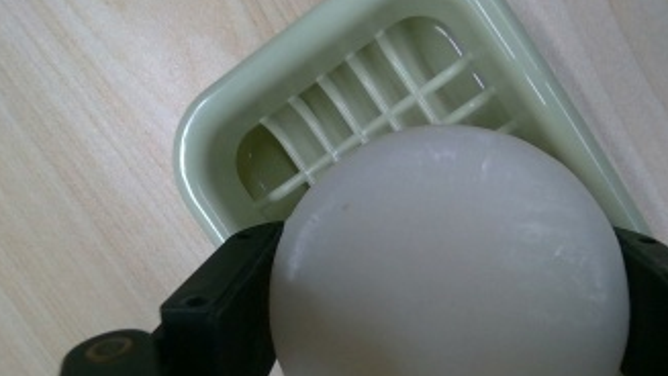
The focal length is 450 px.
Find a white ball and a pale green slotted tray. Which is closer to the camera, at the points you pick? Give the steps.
White ball: at (450, 295), depth ~ 7.4 cm
Pale green slotted tray: at (411, 54), depth ~ 11.4 cm
Depths: 7.4 < 11.4
Closer: white ball
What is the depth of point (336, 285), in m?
0.075
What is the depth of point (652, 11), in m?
0.119
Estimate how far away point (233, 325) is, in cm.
7.2
